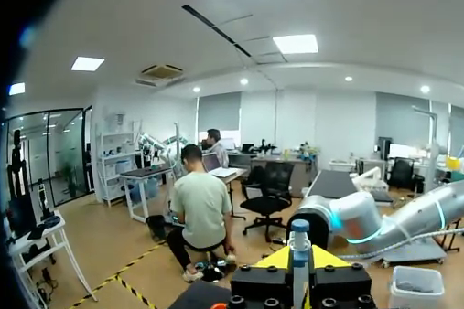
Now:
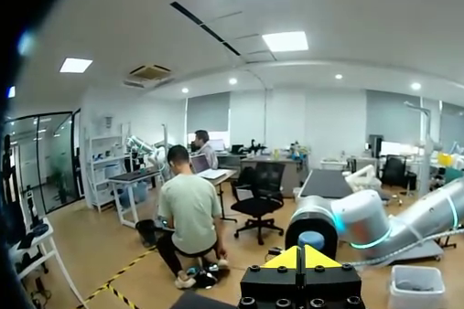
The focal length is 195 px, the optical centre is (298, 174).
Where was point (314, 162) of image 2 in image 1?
[323, 163]
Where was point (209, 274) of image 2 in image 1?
[216, 269]
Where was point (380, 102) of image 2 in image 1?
[389, 105]
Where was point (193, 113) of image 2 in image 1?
[204, 112]
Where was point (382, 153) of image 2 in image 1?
[390, 155]
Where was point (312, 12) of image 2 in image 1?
[321, 16]
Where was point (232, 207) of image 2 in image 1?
[242, 204]
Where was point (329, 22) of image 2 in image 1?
[338, 26]
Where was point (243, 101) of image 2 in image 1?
[254, 101]
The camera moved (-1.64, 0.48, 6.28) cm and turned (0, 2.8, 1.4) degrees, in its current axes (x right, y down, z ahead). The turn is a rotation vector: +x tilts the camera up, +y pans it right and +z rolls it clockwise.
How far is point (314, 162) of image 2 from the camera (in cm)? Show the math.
Same point in image 1: (323, 163)
Lens distortion: small
With the camera's turn undone = (323, 163) rotated by (0, -2.8, -1.4) degrees = (313, 163)
Shift in x = 313 - 314 = -1 px, too small to triangulate
Depth by eye: about 500.5 cm
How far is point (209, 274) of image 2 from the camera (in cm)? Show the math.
Same point in image 1: (216, 269)
Lens distortion: too large to triangulate
Depth by eye: about 141.0 cm
